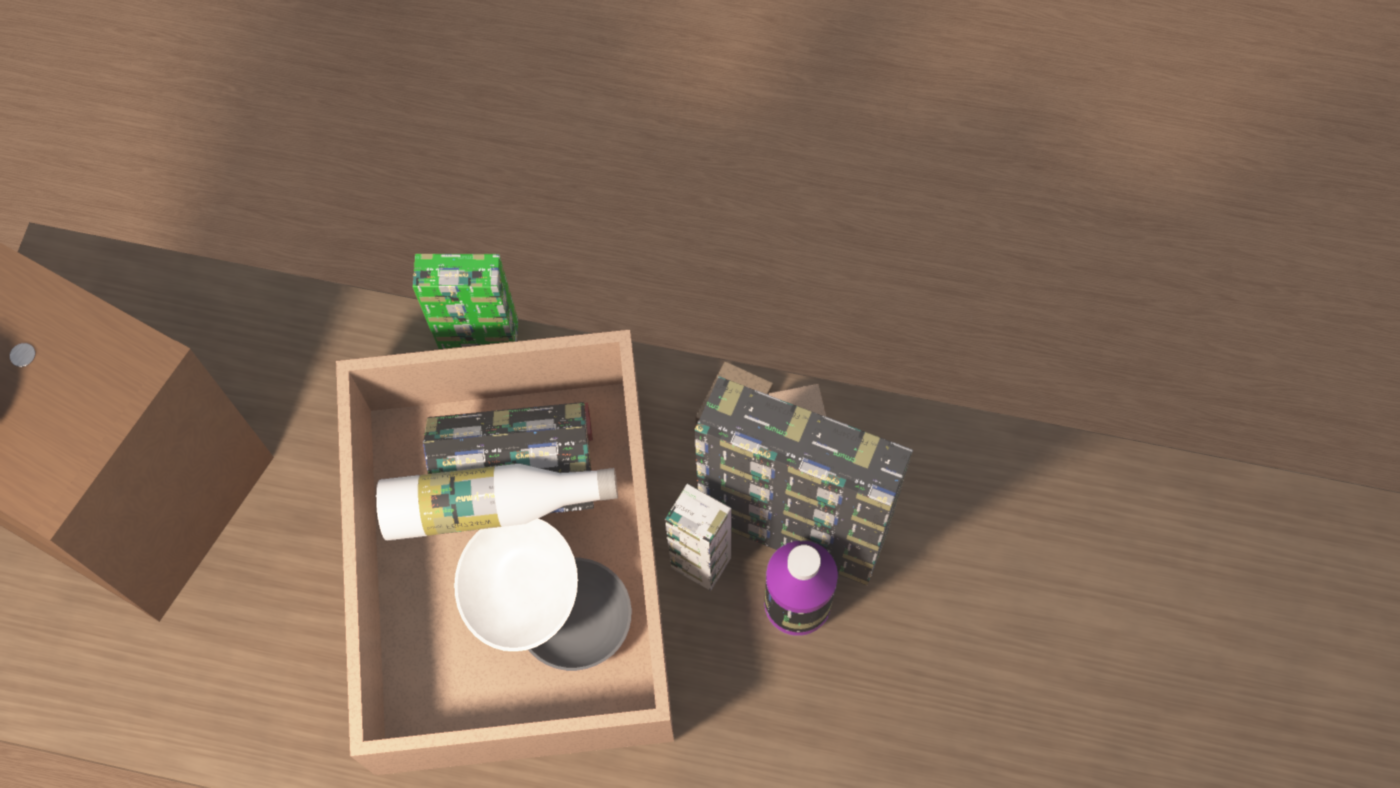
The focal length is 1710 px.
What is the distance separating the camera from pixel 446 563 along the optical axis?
5.852 ft

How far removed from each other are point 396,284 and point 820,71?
2.593ft

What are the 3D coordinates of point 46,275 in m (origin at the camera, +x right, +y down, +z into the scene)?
(-0.601, -0.109, 1.576)

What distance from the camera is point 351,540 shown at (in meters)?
1.673

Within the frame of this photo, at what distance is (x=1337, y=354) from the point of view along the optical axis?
2677mm

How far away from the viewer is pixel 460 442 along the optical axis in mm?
1696

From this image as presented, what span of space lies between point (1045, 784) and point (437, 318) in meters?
0.779

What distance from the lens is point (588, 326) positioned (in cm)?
271.5

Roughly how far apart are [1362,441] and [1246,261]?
0.337m

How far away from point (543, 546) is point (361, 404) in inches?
9.88

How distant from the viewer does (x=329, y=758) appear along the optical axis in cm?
171.7

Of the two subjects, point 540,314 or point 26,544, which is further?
point 540,314

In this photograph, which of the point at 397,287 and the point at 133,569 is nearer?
the point at 133,569

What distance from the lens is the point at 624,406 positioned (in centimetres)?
184.3

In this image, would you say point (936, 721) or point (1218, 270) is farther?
point (1218, 270)

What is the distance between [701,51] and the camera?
289.1 centimetres

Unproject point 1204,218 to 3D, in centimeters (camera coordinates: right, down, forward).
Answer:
(81.4, -28.3, 276.5)
